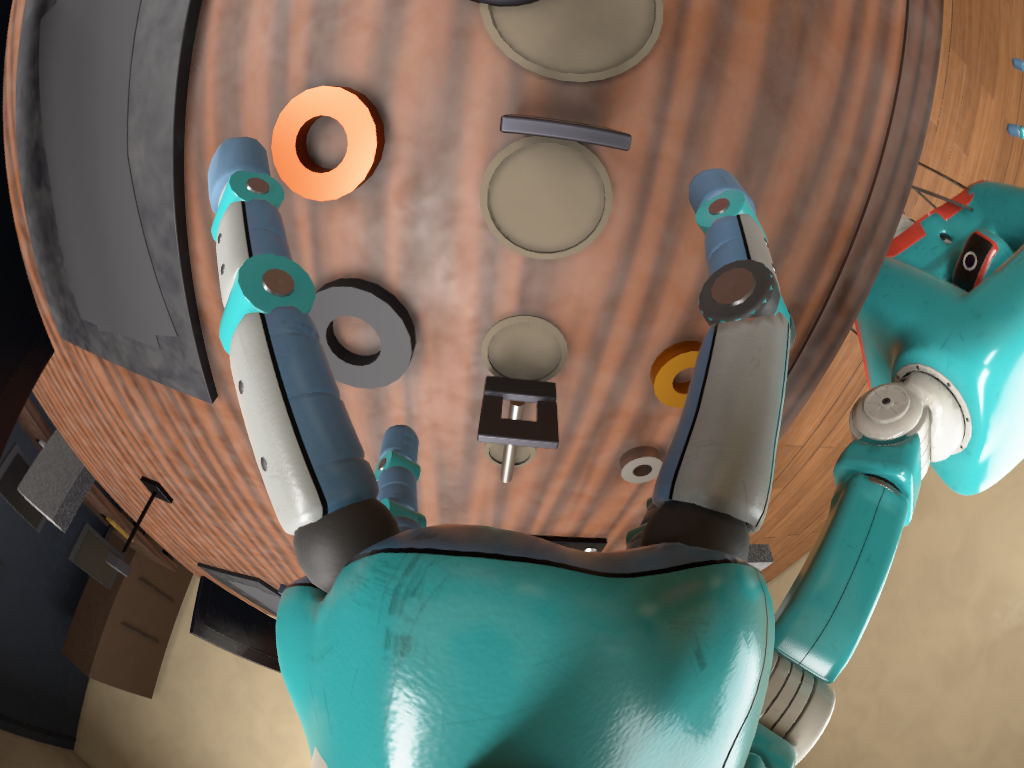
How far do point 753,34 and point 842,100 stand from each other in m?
0.103

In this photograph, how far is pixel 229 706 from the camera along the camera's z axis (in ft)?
6.078

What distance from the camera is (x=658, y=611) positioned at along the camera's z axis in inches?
1.28

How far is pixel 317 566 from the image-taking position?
41mm

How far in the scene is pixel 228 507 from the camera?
0.681 meters

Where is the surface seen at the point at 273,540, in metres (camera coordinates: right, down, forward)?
(-0.577, 0.379, 0.763)

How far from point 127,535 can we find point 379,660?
10.372 feet

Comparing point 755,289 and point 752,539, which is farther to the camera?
point 752,539

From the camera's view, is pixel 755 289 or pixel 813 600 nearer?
pixel 755 289

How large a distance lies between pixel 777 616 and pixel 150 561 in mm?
3994

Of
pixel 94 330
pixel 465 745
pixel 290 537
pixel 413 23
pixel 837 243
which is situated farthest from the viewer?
pixel 290 537

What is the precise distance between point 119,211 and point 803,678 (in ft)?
2.465

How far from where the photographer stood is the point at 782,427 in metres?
0.427

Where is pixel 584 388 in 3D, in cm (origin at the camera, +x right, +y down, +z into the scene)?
(7.7, 0.5, 40.5)

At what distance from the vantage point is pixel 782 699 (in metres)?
0.144

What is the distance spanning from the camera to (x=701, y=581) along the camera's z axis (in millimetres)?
34

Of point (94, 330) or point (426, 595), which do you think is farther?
point (94, 330)

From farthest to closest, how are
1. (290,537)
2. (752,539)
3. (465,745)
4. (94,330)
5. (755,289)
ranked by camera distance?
(752,539)
(290,537)
(94,330)
(755,289)
(465,745)

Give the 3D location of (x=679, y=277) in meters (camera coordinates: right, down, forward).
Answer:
(0.149, -0.095, 0.315)

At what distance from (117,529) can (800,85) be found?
3398mm

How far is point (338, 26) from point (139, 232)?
307 millimetres

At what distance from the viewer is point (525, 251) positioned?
305 mm

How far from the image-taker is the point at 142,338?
356mm
